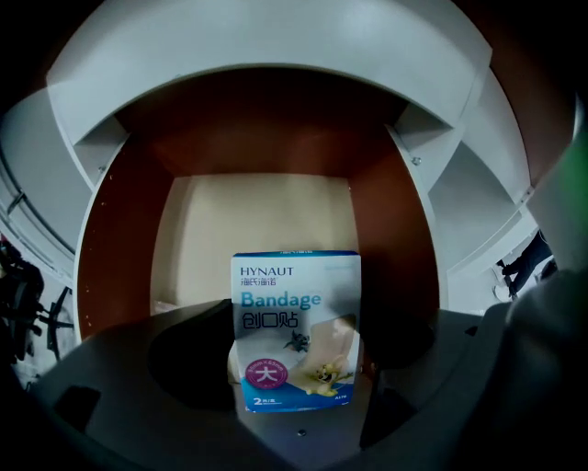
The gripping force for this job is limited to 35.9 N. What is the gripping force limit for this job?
The gripping force limit for this job is 35.9 N.

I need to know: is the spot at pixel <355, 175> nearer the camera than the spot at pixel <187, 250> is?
No

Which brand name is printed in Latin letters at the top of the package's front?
The brand name printed at the top is HYNAUT.

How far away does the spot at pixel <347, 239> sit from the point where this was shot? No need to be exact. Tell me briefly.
18 cm.

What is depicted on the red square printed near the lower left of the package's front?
The emblem is a round pink one, bearing a Chinese character.

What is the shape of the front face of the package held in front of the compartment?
The front face of the package is rectangular.

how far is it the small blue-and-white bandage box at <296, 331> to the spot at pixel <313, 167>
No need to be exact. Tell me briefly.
Straight line: 19 cm.

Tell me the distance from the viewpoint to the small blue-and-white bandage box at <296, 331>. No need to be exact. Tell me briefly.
About 9 cm from the camera.

